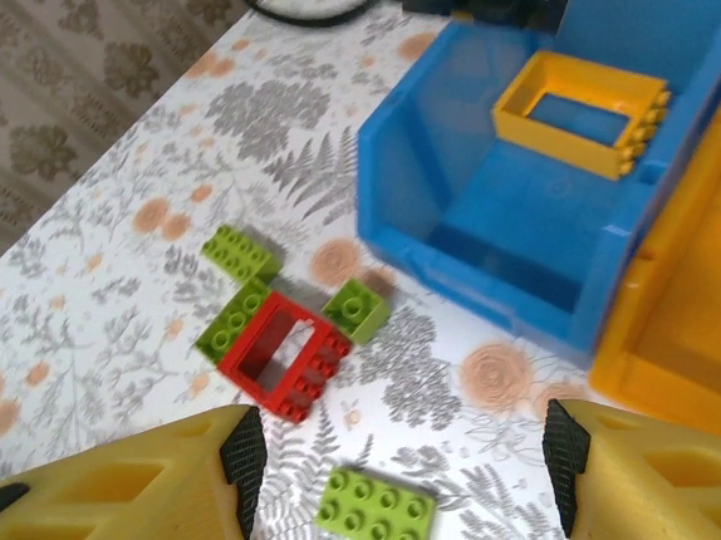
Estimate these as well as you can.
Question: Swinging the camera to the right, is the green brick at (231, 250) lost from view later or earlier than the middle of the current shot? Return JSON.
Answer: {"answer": "earlier"}

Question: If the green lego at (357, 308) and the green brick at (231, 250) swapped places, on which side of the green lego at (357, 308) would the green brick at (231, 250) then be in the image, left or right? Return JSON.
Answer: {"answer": "right"}

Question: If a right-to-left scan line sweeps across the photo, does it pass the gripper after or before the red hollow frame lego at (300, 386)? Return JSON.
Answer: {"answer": "before"}

